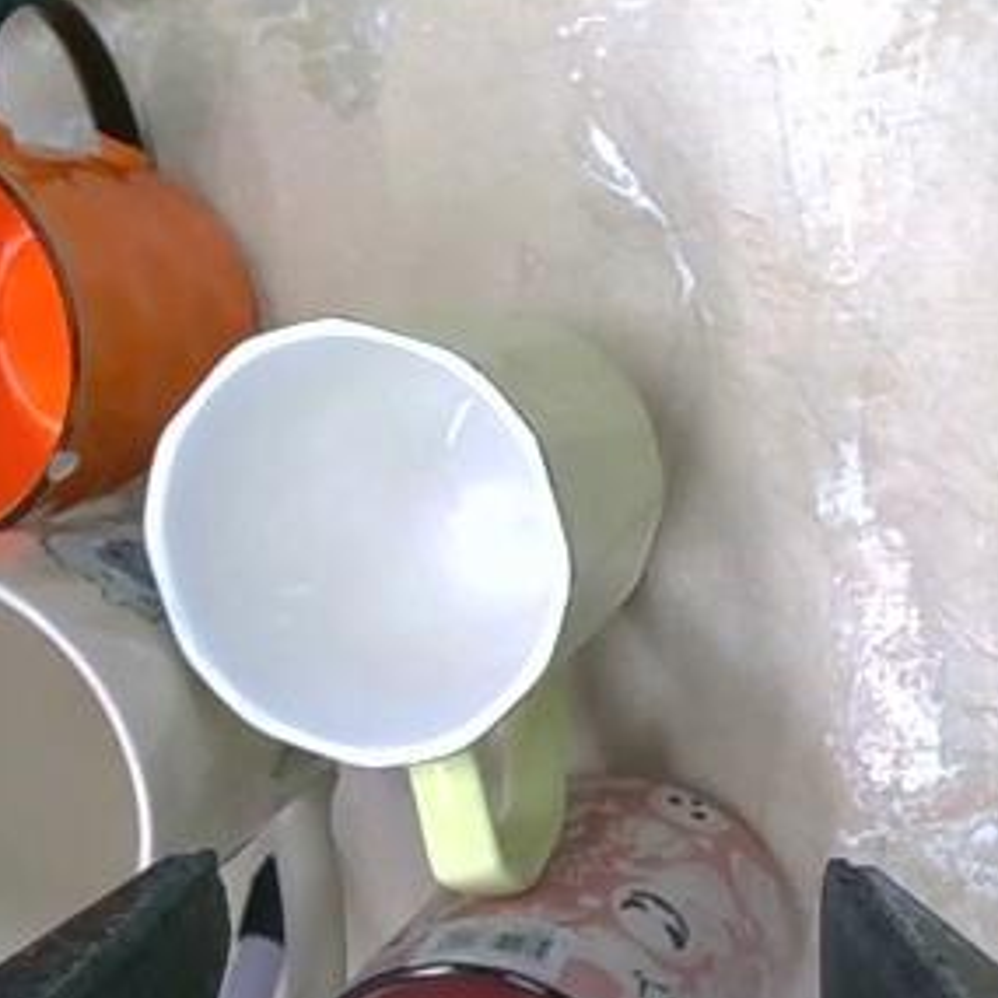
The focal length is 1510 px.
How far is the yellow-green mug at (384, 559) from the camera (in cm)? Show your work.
Physical size ≈ 8.4 cm
Opposite edges: (322, 754), (460, 324)
Size in pixels = sqrt((460 - 322)^2 + (754 - 324)^2) = 452 px
Distance from the camera = focal length * physical size / size in pixels = 1510 * 8.4 / 452 = 28.1 cm
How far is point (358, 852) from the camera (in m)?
0.420
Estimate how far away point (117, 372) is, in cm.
32.2
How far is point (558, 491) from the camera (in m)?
0.263
